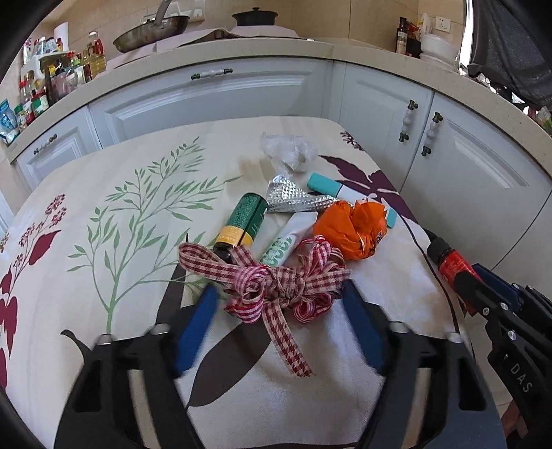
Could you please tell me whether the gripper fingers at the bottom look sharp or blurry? The gripper fingers at the bottom look blurry.
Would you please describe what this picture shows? A robot gripper reaches towards a small pile of assorted items on a plant-patterned table in a kitchen, while part of another black gripper holds a red and black object on the right.
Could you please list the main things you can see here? I can see a checked ribbon bow, crumpled orange and clear plastic, a foil-like wrapper, some tubes or markers, a table with a plant pattern, white cabinets, a pan, a pot and parts of robot grippers.
Depth estimate for the white-green tube located at [289, 238], please. [m] Number only. 0.144
Estimate how far from the lens the green bottle located at [245, 217] is. [m] Number only. 0.144
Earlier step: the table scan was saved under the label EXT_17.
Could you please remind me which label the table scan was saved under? The table scan was saved under the label EXT_17.
